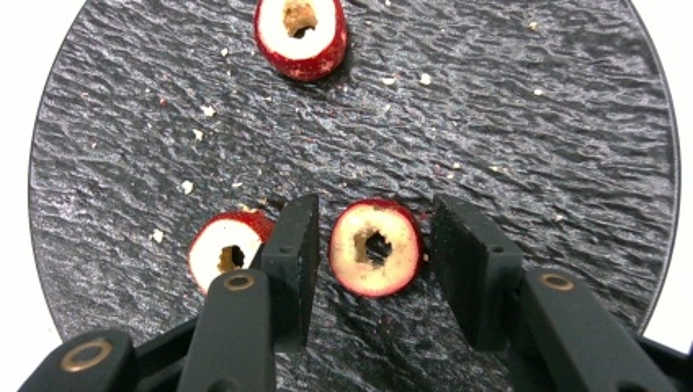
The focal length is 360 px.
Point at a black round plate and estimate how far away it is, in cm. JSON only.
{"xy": [530, 123], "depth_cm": 10.8}
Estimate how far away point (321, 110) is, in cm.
12.6
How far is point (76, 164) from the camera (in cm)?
13.3
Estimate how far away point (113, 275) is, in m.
0.130
